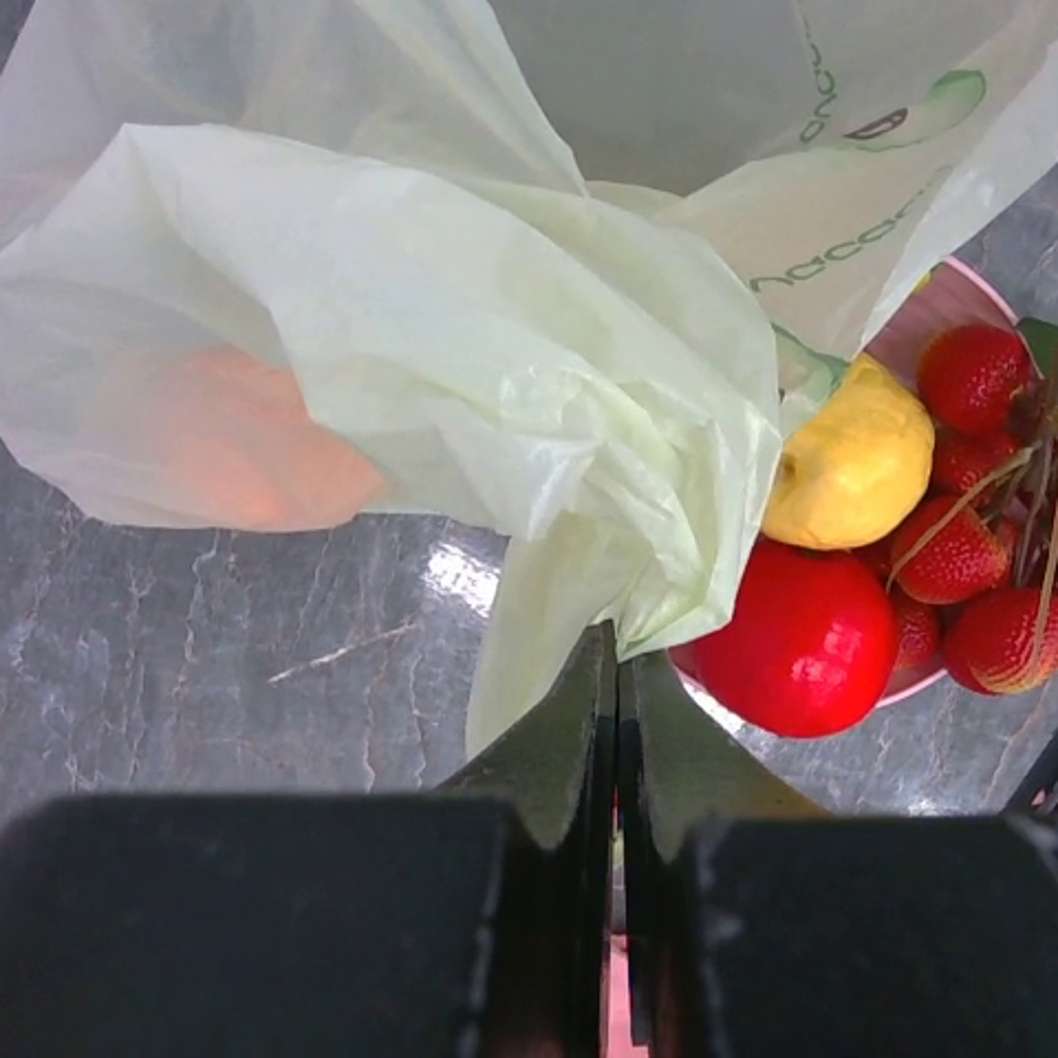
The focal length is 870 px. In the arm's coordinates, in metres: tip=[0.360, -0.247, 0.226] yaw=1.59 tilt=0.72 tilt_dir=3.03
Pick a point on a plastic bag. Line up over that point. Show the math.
Plastic bag: at (380, 232)
Where the gripper would land: (567, 493)
Gap right in the picture ≈ -0.037 m
Gap up in the picture ≈ 0.067 m
Picture right, in the arm's axes = (cos(yaw), sin(yaw)) = (cos(1.59), sin(1.59)) = (-0.019, 1.000)
Picture up, in the arm's axes = (-sin(yaw), cos(yaw)) = (-1.000, -0.019)
Move = gap right × picture right + gap up × picture up = -0.037 × (-0.019, 1.000) + 0.067 × (-1.000, -0.019) = (-0.066, -0.038) m
New position = tip + move = (0.360, -0.247) + (-0.066, -0.038) = (0.294, -0.285) m
Length of the move = √((-0.066)² + (-0.038)²) = 0.076 m
Lined up to begin with (within 0.02 m)? 0.076 ≥ 0.02, so no
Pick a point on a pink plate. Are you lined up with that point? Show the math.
Pink plate: at (953, 298)
Where the gripper would land: (567, 493)
Gap right in the picture ≈ 0.154 m
Gap up in the picture ≈ 0.077 m
Picture right, in the arm's axes = (cos(yaw), sin(yaw)) = (cos(1.59), sin(1.59)) = (-0.019, 1.000)
Picture up, in the arm's axes = (-sin(yaw), cos(yaw)) = (-1.000, -0.019)
Move = gap right × picture right + gap up × picture up = 0.154 × (-0.019, 1.000) + 0.077 × (-1.000, -0.019) = (-0.080, 0.153) m
New position = tip + move = (0.360, -0.247) + (-0.080, 0.153) = (0.280, -0.094) m
Length of the move = √((-0.080)² + 0.153²) = 0.173 m
Lined up (within 0.02 m)? 0.173 ≥ 0.02, so no
